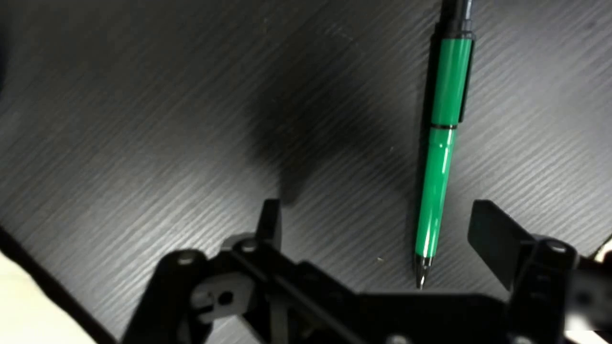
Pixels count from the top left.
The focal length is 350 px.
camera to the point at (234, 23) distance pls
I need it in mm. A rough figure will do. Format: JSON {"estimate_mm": 146}
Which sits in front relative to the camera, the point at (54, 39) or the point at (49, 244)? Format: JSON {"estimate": "point at (54, 39)"}
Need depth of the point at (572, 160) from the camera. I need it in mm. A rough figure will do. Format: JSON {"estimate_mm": 171}
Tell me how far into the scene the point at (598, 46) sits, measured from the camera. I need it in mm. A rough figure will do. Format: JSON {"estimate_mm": 155}
